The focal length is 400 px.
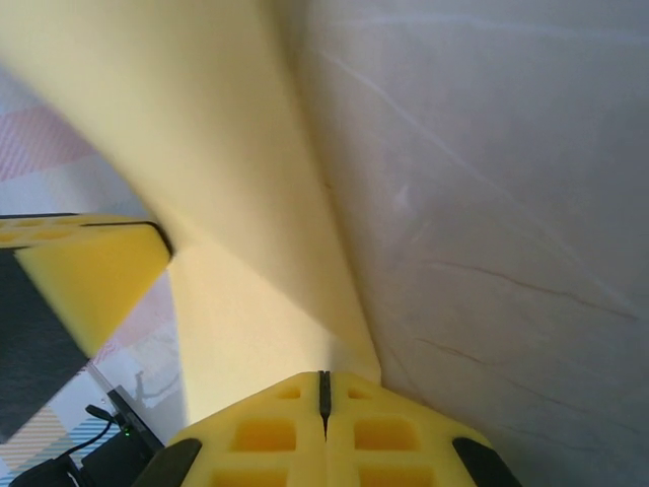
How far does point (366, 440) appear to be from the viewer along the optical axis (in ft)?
0.23

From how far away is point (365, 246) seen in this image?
70mm

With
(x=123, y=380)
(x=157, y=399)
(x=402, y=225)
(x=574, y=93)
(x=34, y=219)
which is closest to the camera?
(x=574, y=93)

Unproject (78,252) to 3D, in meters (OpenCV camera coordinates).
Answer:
(-0.066, 0.002, 0.109)

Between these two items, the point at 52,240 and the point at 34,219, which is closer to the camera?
the point at 52,240

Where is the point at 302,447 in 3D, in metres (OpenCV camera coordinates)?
(-0.003, 0.030, 0.060)

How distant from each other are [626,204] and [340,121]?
3.8cm

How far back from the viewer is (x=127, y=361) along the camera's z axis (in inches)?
13.30

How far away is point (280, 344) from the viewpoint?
4.30 inches

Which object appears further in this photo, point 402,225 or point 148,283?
point 148,283

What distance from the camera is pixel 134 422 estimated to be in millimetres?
464

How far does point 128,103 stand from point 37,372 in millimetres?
78

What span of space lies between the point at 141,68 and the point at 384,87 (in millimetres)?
63

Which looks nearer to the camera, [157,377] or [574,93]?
[574,93]

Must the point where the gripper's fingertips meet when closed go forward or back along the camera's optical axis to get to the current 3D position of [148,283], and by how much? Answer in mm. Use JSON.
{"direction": "forward", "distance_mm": 33}

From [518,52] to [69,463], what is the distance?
0.56m

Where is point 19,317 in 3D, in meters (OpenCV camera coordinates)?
(-0.078, 0.019, 0.103)

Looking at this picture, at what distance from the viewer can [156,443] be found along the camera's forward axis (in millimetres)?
441

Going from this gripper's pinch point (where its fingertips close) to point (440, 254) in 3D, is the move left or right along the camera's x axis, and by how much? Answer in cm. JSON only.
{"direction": "right", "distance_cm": 1.6}

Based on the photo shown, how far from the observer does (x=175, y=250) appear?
13.2 centimetres

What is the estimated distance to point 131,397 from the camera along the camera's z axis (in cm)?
43.9

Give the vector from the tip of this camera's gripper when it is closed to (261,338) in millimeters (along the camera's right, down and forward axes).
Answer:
(-19, -8, 23)

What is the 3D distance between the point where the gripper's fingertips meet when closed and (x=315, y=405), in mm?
21

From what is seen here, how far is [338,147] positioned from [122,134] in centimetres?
8.1

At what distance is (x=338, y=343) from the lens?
0.290ft

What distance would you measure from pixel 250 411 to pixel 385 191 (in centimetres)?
4.5

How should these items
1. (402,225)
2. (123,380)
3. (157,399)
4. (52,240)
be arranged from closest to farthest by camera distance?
(402,225), (52,240), (157,399), (123,380)
